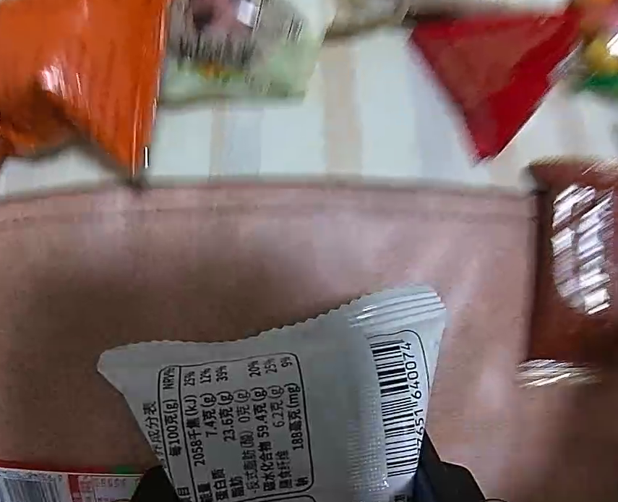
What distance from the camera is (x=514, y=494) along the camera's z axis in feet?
0.453

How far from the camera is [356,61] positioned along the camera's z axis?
0.140 meters

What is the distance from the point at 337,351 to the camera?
0.097 metres

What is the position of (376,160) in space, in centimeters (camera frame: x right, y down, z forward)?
(2.1, -2.9, 13.7)

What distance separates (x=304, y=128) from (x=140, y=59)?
56 mm

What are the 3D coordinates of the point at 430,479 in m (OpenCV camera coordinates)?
(0.028, 0.050, 0.086)

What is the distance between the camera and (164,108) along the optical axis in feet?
0.423

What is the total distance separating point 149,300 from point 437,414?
104 mm

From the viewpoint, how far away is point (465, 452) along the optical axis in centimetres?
13.9

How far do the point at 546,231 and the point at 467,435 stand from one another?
0.079m

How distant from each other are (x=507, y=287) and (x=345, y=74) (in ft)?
0.301

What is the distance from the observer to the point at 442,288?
5.61 inches

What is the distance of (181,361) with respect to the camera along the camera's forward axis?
0.097 m

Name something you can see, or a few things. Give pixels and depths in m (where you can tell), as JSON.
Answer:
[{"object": "red packet", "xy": [496, 66]}, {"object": "orange bag", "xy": [71, 66]}, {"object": "pink mat", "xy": [14, 325], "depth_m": 0.128}, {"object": "grey snack packet", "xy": [295, 456], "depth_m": 0.086}]

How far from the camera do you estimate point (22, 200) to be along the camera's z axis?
128 millimetres
